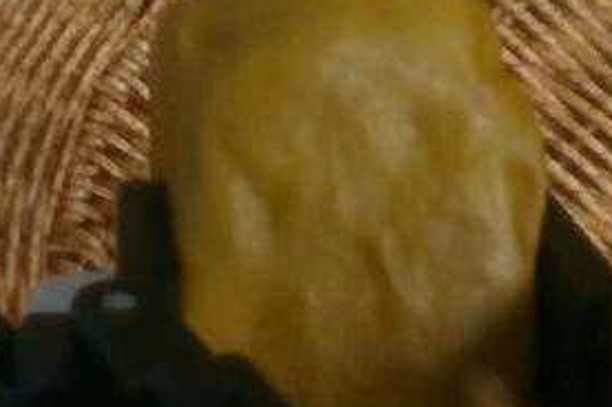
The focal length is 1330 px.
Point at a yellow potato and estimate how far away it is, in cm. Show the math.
Pixel: (354, 186)
Edge pixels: (171, 201), (547, 195)
Size in the image = √((547 − 171)² + (201 − 195)²) = 376 px
Physical size ≈ 4.3 cm
Distance = focal length × physical size / size in the image = 1330 × 4.3 / 376 = 15.2 cm
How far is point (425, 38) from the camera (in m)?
0.156
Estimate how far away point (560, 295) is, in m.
0.146
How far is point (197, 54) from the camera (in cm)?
16.3
